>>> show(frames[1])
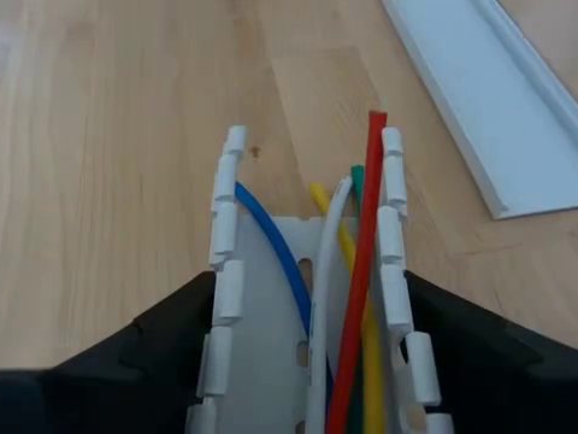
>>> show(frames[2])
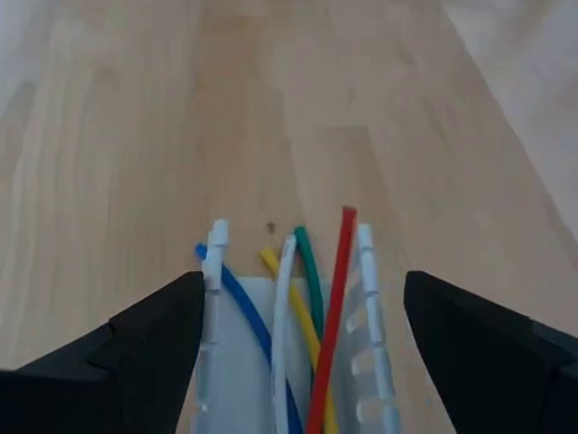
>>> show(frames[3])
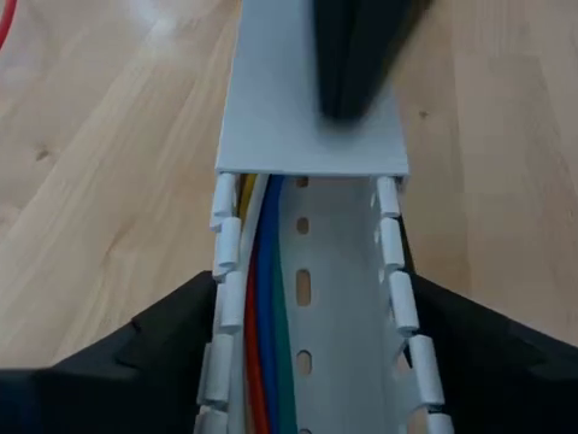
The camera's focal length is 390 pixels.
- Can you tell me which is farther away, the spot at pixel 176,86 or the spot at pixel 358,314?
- I'd go with the spot at pixel 176,86.
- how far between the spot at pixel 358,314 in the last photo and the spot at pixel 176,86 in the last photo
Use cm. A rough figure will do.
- Approximately 15cm.
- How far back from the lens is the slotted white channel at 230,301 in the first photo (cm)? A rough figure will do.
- About 9cm.
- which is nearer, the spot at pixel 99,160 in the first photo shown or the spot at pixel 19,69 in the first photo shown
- Going with the spot at pixel 99,160 in the first photo shown.
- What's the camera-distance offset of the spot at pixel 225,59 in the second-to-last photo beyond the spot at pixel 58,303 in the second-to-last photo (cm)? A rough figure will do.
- 8cm.
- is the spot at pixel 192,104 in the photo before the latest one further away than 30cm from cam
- no
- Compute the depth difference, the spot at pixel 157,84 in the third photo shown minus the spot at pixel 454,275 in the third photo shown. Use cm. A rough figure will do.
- It's 6cm farther away.
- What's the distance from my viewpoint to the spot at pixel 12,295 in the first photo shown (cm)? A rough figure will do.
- Depth: 13cm.
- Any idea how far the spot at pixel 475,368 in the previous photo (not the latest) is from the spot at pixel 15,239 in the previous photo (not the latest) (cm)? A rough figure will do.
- Close to 17cm.
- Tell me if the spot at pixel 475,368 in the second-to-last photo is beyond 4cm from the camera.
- yes
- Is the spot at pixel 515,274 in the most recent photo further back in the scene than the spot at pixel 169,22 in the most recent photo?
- no
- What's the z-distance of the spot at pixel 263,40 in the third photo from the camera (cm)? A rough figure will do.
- It's 13cm away.
